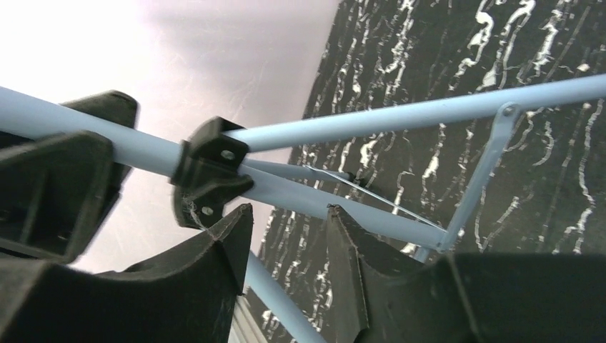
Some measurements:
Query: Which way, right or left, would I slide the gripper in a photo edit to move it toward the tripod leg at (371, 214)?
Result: right
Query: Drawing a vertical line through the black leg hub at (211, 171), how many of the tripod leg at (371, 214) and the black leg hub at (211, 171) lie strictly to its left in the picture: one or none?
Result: none
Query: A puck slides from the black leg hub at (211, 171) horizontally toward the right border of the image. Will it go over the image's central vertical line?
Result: yes
